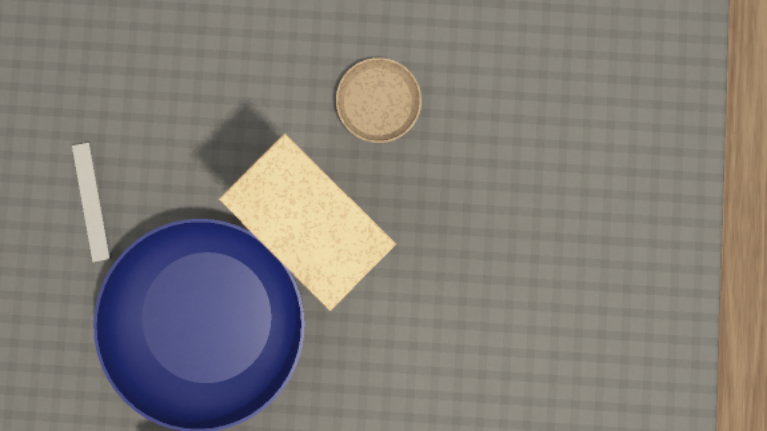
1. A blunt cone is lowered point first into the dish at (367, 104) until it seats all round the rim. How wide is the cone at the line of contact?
~6 centimeters
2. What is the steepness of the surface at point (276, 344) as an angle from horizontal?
~34 degrees
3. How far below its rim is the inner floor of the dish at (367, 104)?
~1 centimeter
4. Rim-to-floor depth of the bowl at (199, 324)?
~4 centimeters
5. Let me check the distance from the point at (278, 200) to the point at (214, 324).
~19 centimeters
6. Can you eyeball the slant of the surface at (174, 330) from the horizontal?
~0 degrees
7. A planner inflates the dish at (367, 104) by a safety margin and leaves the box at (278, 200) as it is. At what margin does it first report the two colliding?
~4 centimeters
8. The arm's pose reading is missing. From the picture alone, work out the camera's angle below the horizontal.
~85 degrees
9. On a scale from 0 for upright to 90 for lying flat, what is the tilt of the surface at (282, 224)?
~90 degrees
